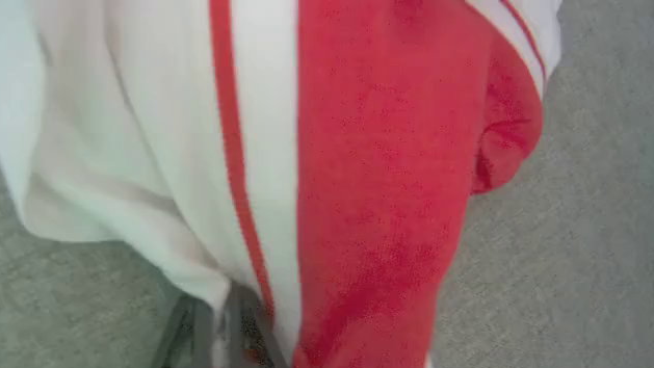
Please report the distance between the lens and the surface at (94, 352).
~0.09 m
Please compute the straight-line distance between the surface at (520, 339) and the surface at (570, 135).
~0.08 m
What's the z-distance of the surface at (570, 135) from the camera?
~0.20 m
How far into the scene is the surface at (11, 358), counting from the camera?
~0.08 m
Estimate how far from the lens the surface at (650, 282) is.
~0.21 m
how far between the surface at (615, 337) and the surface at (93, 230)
~0.18 m
